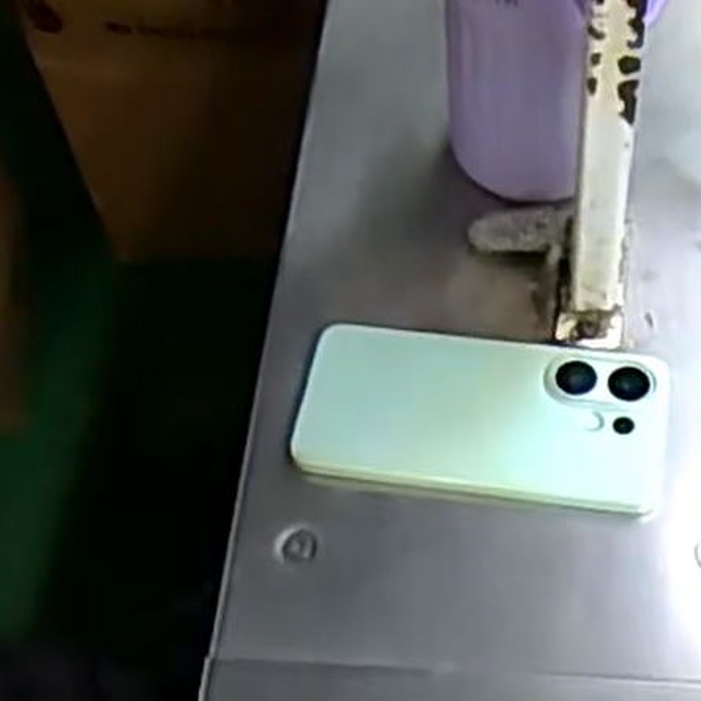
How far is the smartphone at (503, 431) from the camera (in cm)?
54.1
